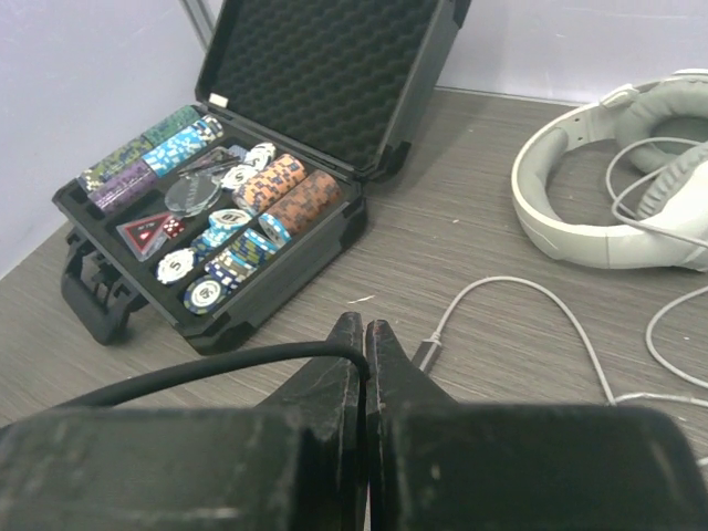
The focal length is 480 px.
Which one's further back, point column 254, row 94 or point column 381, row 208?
Point column 254, row 94.
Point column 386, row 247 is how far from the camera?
~18.4 inches.
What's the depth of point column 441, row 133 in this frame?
~22.1 inches.
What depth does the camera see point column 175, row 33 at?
~30.1 inches.
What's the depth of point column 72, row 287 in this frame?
~19.8 inches.
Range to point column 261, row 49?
~23.0 inches.
